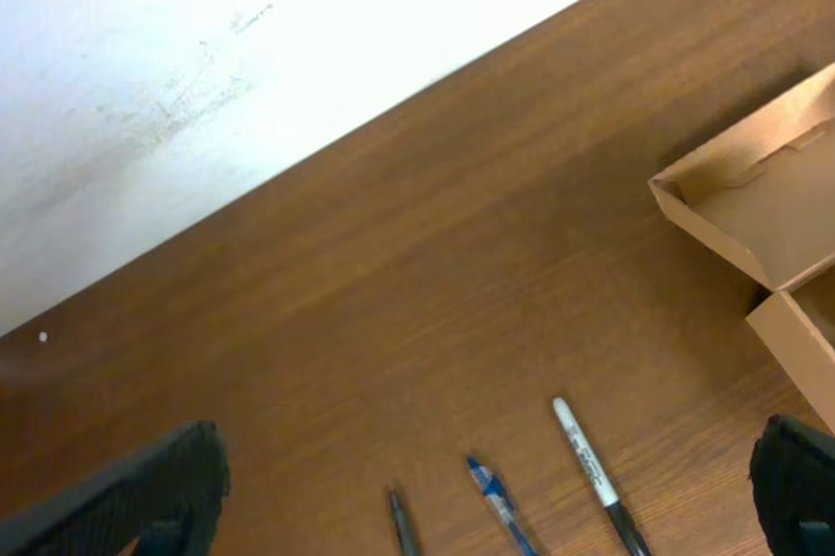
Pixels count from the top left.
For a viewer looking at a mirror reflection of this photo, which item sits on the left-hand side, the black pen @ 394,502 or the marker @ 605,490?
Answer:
the marker
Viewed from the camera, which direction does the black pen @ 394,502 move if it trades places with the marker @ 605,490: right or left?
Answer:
right
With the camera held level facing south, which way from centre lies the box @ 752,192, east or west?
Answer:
west
